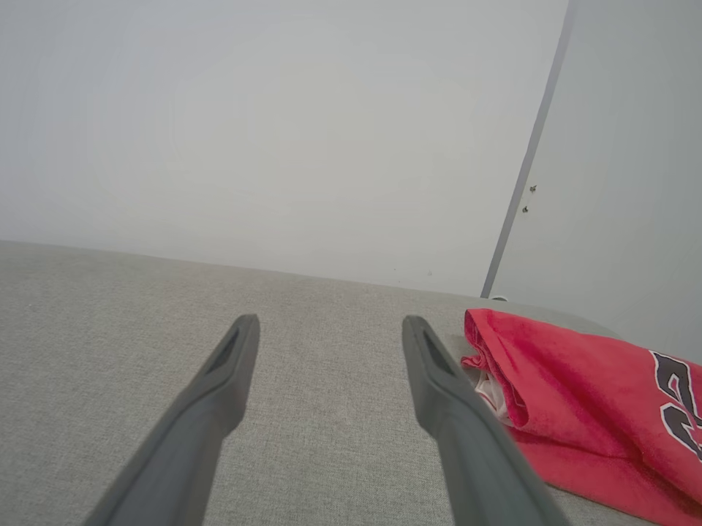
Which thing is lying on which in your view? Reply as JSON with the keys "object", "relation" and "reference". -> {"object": "red cloth with black and white markings", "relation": "on", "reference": "grey surface"}
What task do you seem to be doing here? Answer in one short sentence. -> I seem to be getting ready to handle the red cloth, perhaps to pick it up or fold it.
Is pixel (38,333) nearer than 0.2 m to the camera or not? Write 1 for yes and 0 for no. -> 0
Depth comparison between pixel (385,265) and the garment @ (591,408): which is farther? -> Pixel (385,265).
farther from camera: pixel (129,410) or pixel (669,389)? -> Pixel (669,389).
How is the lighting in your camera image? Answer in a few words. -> Soft, even and slightly dim.
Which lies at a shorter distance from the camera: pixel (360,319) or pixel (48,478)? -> Pixel (48,478).
